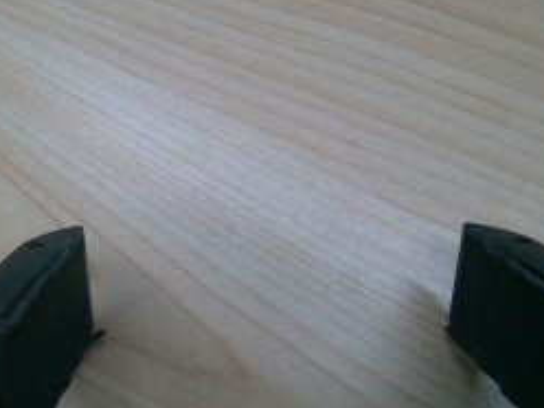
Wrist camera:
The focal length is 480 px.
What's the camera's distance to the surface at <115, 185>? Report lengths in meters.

0.118 meters.

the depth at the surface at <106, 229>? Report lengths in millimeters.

111 millimeters.

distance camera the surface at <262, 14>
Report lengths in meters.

0.154 meters.

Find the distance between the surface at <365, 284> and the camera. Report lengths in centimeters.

10.9 centimeters.

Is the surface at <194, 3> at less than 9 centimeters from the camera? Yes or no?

No.

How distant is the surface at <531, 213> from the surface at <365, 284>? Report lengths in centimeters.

4.7 centimeters.

